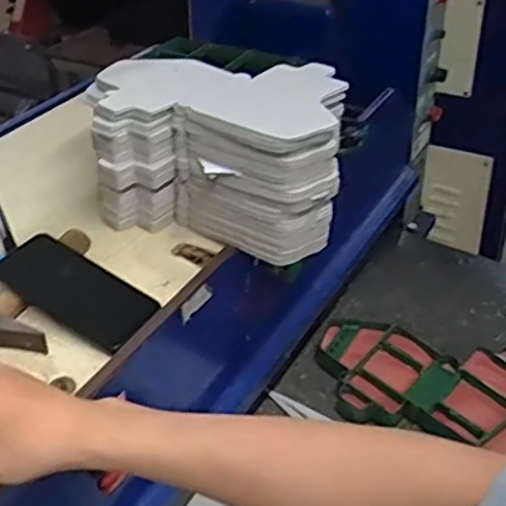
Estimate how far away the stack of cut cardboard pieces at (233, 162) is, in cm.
78.4
